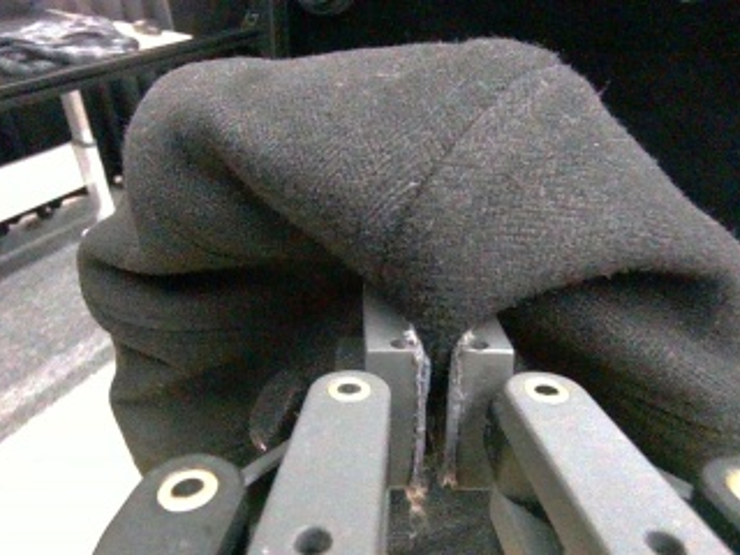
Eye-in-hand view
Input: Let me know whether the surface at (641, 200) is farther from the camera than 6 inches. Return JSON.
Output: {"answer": false}
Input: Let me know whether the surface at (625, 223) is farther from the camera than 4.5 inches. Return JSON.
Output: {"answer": false}
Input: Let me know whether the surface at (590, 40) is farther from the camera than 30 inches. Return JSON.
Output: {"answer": true}
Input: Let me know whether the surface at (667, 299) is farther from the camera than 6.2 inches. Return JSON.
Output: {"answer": false}
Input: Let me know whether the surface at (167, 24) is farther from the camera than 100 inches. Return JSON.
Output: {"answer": false}
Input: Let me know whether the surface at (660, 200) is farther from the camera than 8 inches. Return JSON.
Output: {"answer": false}
